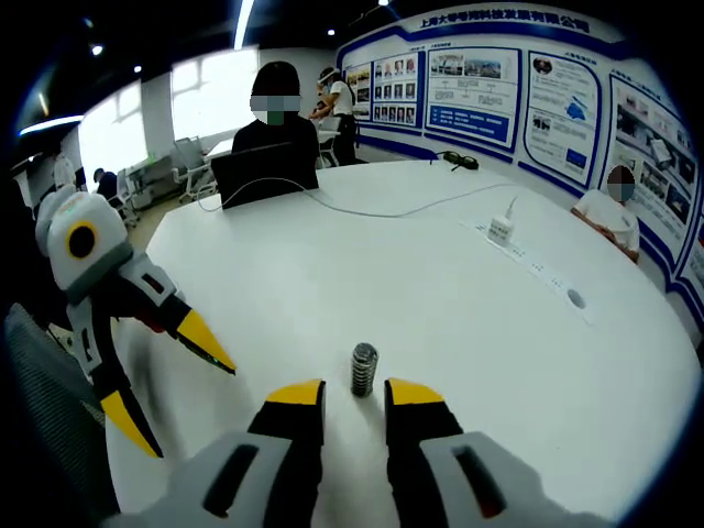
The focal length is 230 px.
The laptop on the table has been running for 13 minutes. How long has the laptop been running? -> 13 minutes
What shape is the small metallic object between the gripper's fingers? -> A coiled cylinder
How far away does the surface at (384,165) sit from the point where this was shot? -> Somewhere near 699 mm.
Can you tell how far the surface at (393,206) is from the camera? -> Depth: 425 mm.
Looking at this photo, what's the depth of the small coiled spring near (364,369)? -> Maybe 127 mm.
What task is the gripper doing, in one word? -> Grasping
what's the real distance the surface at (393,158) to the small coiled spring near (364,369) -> Straight line: 3508 mm.
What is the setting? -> It is an indoor office or lab space with a large white table and posters on the wall.
